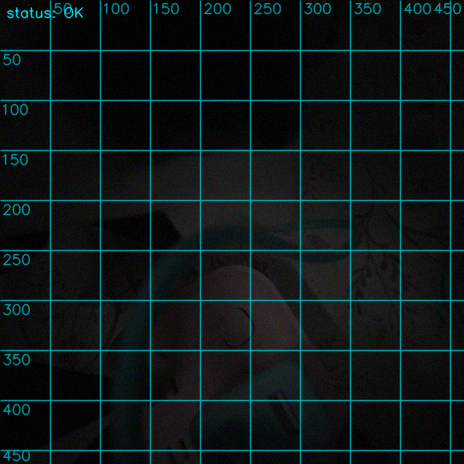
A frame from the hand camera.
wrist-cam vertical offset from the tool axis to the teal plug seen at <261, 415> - Up: 0.008 meters
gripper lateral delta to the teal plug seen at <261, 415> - Right: 0.009 meters
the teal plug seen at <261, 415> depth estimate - 0.093 meters
